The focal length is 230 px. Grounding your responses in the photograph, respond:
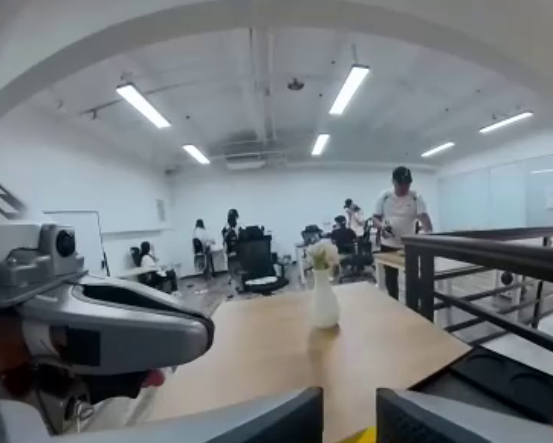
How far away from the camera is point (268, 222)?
5.90m

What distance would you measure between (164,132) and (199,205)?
6.578ft

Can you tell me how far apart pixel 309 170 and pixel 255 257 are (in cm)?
340.2

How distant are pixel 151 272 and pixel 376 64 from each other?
207.73 inches

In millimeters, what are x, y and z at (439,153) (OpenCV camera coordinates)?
(4291, -2110, 5363)

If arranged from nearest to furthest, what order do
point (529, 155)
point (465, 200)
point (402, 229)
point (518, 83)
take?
1. point (402, 229)
2. point (518, 83)
3. point (529, 155)
4. point (465, 200)

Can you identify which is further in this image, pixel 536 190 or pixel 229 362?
pixel 536 190

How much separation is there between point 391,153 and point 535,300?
217.42 inches

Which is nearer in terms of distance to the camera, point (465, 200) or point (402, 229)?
point (402, 229)

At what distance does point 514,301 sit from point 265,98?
4600 millimetres

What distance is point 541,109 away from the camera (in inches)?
98.74

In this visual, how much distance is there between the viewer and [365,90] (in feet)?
12.89

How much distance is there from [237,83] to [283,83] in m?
0.72

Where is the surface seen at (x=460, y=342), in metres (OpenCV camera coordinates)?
(0.480, 0.316, 0.426)

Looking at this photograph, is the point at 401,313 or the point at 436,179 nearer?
the point at 401,313

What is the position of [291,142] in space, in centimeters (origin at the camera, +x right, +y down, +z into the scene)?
(29.9, -193.6, 578.8)

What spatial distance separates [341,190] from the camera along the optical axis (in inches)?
226.56

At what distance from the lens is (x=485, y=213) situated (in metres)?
3.86

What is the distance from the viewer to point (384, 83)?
3.64 meters

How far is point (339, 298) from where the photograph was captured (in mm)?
981

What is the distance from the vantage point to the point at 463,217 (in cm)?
442.6

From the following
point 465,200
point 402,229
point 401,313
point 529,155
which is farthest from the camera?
point 465,200

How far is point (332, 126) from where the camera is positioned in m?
5.40
